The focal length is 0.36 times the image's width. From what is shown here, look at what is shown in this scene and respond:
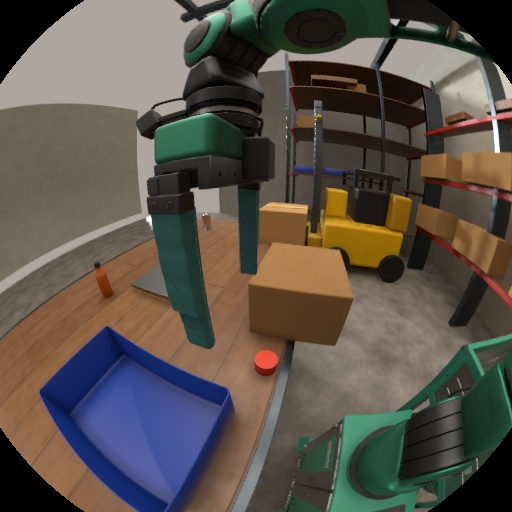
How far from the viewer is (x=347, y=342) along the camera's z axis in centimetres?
133.6

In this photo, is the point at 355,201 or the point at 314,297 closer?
the point at 314,297

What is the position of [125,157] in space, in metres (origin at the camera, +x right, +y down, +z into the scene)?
(-5.310, -4.008, 5.498)

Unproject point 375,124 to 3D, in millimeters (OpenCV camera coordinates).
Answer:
(3367, -3705, 3530)

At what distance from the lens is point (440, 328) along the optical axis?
1.21 m

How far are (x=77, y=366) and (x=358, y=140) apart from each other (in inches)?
161.96

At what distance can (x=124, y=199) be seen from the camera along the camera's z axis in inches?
237.52

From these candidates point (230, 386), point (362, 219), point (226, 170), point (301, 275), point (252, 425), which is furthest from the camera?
point (362, 219)

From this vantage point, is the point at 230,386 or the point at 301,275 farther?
the point at 301,275

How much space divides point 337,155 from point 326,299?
5.29m

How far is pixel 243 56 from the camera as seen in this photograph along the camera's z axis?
0.10 m

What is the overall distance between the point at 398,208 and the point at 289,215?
1.82m

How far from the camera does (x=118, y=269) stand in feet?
2.79

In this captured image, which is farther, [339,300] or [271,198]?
[271,198]

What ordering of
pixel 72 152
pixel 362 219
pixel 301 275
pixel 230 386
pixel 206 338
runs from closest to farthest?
1. pixel 206 338
2. pixel 230 386
3. pixel 301 275
4. pixel 362 219
5. pixel 72 152

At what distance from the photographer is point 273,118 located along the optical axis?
4.33 meters

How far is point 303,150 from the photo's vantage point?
4526 millimetres

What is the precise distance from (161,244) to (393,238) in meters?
2.64

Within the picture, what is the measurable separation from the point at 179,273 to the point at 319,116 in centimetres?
242.5

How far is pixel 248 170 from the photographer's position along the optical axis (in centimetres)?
13.5

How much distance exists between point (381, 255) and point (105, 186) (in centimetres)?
827.2

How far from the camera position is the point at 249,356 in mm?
444

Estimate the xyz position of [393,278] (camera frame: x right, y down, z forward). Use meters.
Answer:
(1.906, 0.312, 2.073)
